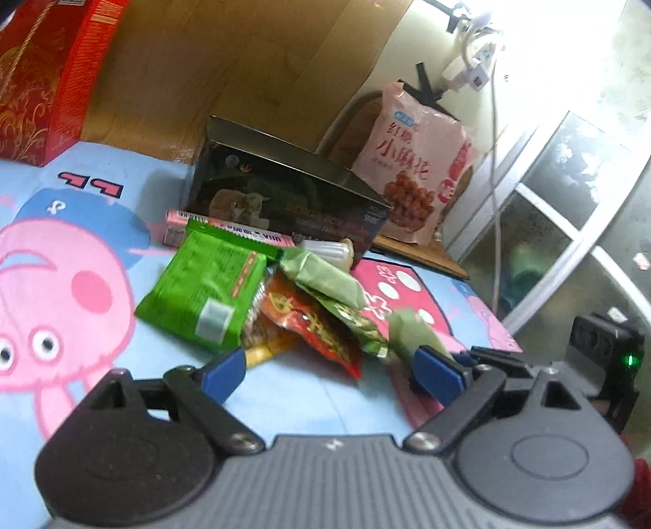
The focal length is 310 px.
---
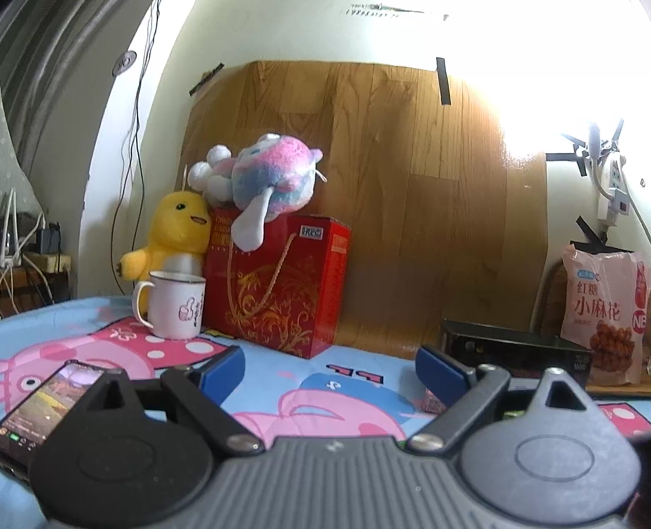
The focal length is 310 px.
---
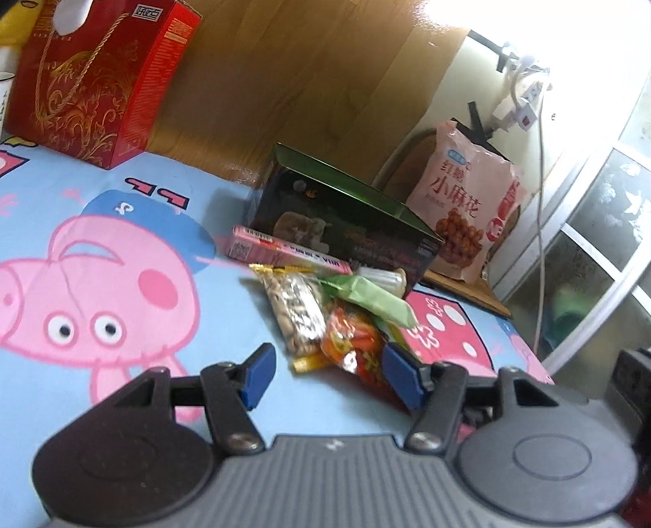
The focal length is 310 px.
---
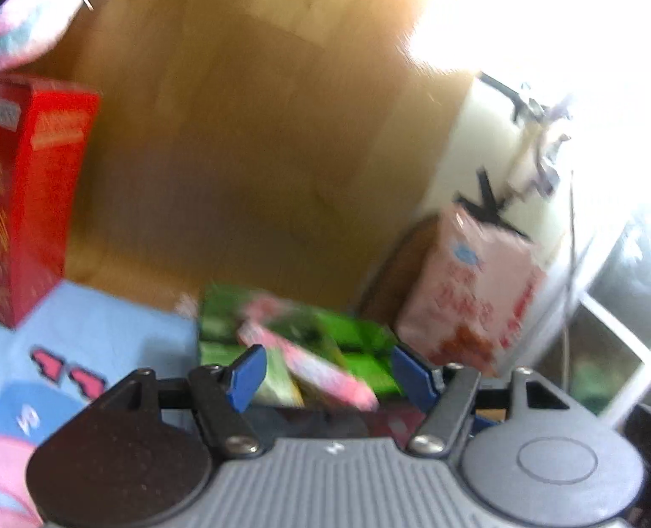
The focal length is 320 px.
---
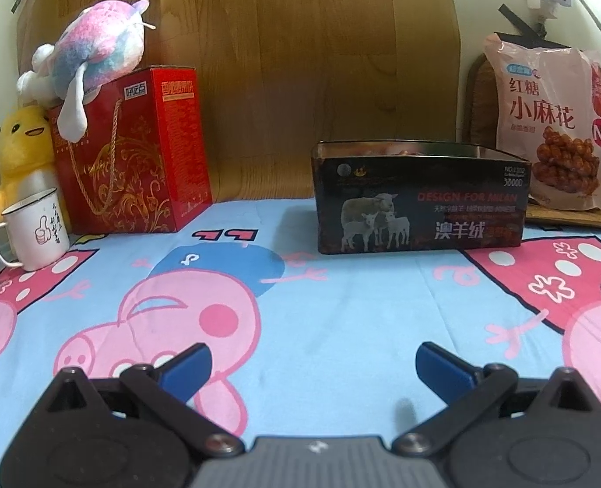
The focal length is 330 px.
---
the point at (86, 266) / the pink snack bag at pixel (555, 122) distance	0.599 meters
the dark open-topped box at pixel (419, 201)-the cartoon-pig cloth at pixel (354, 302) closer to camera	the cartoon-pig cloth
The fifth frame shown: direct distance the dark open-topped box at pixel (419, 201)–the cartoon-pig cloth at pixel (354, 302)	0.105 meters
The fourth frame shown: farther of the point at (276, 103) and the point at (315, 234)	the point at (315, 234)
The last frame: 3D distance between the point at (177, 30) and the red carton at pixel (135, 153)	0.212 meters
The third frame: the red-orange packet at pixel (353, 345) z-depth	0.210 meters
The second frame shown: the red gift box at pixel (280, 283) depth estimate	0.444 meters
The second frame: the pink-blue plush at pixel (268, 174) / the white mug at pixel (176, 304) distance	0.222 meters
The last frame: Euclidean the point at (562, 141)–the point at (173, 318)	0.480 meters
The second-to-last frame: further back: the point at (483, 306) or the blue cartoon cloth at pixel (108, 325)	the point at (483, 306)
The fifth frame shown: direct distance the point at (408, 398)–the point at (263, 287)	0.139 meters
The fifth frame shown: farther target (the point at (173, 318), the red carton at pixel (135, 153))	the red carton at pixel (135, 153)
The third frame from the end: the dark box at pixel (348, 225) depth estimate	0.291 meters
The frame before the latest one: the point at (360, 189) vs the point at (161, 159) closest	the point at (161, 159)
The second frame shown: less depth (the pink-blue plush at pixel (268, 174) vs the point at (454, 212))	the pink-blue plush at pixel (268, 174)
